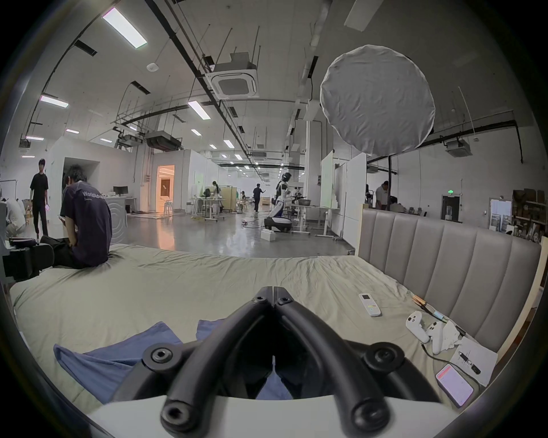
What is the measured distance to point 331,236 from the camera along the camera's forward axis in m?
3.759

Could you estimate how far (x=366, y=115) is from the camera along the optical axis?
86.5 cm

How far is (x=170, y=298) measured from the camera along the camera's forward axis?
49.3 cm

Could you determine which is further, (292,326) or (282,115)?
(282,115)

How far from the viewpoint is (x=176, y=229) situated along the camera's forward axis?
3.779 meters

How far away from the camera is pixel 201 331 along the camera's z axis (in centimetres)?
36.4

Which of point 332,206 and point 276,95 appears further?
point 276,95

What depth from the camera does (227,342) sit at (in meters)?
0.053

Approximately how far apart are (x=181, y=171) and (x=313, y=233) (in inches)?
242.02

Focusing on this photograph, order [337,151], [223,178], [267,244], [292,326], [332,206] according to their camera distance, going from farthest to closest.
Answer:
[223,178], [337,151], [332,206], [267,244], [292,326]

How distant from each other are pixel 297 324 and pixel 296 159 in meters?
7.709

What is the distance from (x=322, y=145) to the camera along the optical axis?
5757 mm

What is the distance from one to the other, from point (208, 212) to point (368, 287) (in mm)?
6327

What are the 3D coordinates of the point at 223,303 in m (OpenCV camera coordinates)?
(-0.189, 0.310, 0.529)

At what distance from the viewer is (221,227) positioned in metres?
4.404

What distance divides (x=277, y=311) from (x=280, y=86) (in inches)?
254.17

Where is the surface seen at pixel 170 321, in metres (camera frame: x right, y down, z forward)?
(-0.325, 0.321, 0.376)

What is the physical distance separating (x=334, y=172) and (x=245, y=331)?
4567 millimetres

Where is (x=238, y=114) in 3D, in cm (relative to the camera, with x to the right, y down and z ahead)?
(-160.4, -473.5, 625.4)

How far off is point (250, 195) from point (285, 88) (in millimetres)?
4670

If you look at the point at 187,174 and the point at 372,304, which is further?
the point at 187,174

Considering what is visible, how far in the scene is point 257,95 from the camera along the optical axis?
3022mm

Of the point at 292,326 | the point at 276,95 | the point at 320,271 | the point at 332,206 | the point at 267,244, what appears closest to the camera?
the point at 292,326
